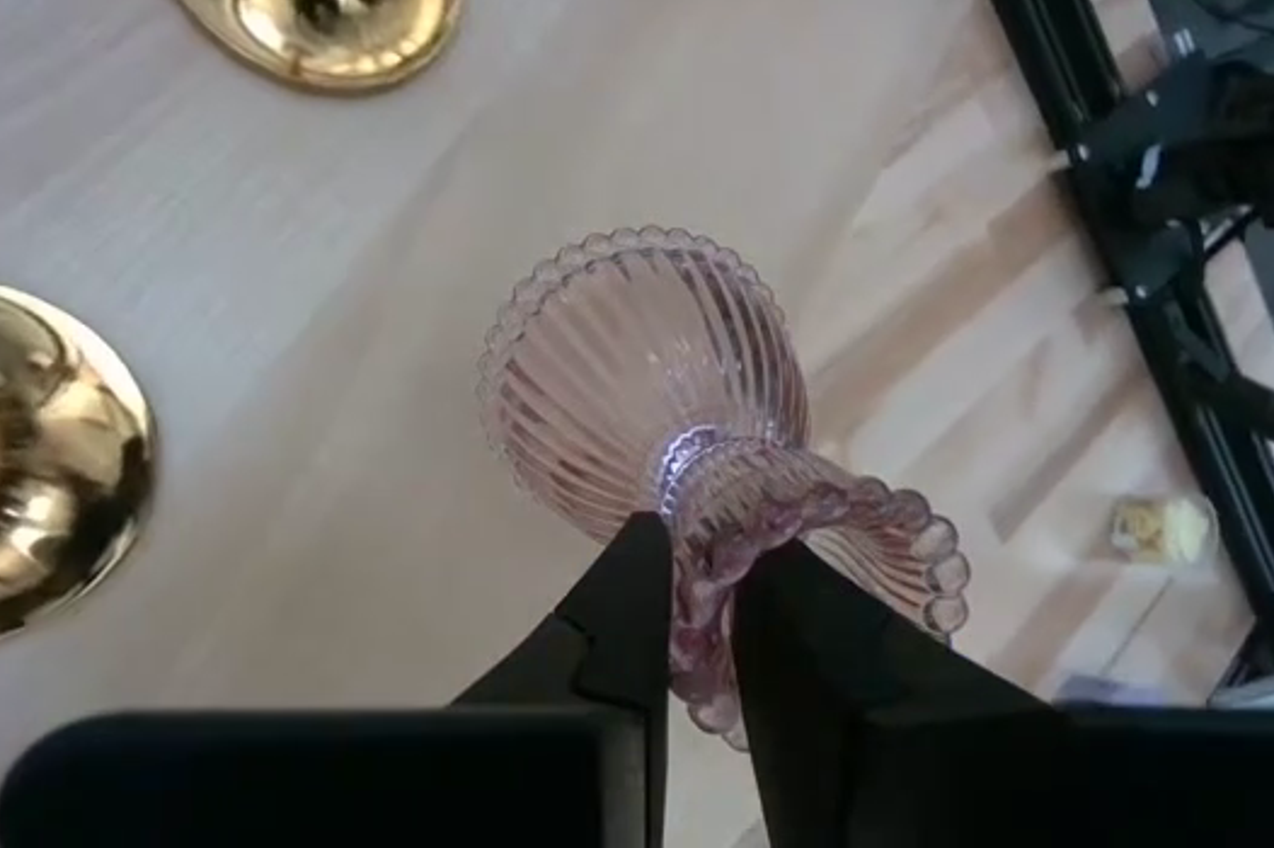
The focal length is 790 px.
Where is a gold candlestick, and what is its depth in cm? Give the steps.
Location: (342, 35)
Opposite edges: (214, 33), (449, 33)
Apparent size = 449 - 214 = 235 px
Physical size ~ 5.6 cm
Depth = focal length * physical size / apparent size = 790 * 5.6 / 235 = 18.8 cm
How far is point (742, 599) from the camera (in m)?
0.089
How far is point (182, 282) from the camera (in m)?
0.174
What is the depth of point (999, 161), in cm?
58.1
